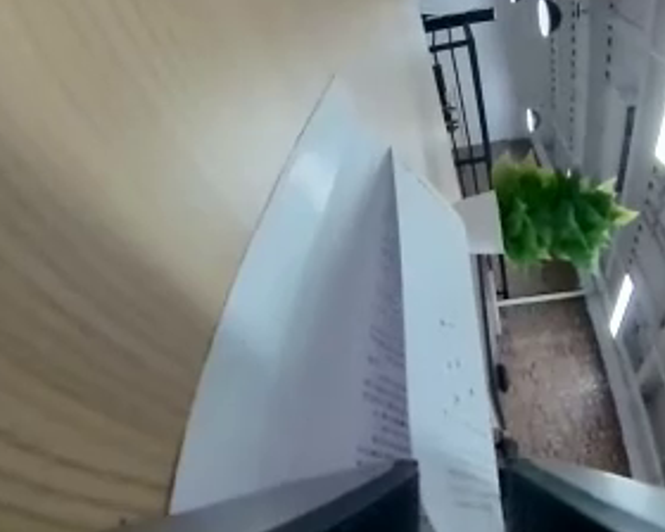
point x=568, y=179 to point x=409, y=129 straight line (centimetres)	25
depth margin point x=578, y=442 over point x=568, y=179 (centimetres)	291
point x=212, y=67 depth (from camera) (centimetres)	13
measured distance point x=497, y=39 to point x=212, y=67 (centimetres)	576
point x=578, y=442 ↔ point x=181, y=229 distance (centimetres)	488
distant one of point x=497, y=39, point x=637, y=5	point x=497, y=39
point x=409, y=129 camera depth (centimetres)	43
